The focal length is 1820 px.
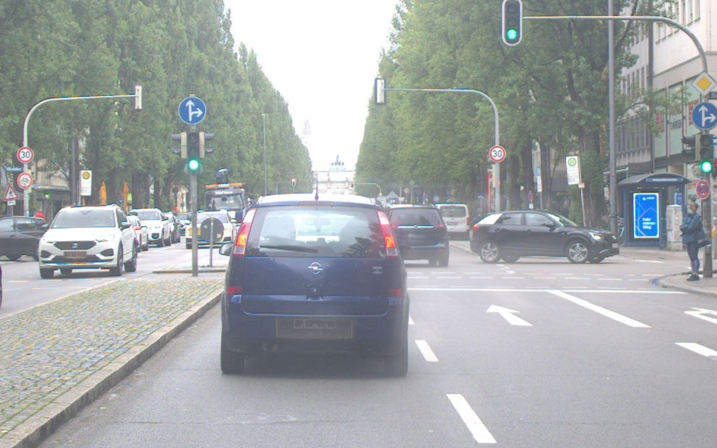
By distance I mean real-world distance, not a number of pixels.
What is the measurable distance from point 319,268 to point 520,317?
10.1m

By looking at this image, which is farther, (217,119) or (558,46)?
(558,46)

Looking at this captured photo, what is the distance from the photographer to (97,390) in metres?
13.5

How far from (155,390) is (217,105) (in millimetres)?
25221

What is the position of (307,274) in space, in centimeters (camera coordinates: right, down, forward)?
(-43, 42, 1532)

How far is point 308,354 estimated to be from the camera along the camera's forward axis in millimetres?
15647

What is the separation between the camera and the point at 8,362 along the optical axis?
15874 millimetres

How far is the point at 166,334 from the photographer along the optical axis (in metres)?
19.0

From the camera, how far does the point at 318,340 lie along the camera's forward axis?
15.3m

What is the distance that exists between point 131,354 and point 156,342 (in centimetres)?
140

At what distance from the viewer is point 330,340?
50.3ft

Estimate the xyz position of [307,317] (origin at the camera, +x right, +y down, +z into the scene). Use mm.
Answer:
(-433, 783, 15380)

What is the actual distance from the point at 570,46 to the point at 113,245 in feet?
120

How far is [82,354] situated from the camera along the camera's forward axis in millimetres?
16608

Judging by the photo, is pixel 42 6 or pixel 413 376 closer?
pixel 413 376

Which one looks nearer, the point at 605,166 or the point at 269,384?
the point at 269,384

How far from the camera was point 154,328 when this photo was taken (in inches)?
777

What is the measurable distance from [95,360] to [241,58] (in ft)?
78.5

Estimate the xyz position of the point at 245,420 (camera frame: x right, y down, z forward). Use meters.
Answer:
(-0.79, 1.36, 12.70)

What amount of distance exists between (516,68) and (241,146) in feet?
132

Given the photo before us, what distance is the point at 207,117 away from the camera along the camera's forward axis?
1552 inches

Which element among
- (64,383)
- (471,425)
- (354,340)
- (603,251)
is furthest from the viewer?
(603,251)

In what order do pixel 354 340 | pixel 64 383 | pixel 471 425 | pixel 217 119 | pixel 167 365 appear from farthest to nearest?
pixel 217 119
pixel 167 365
pixel 354 340
pixel 64 383
pixel 471 425
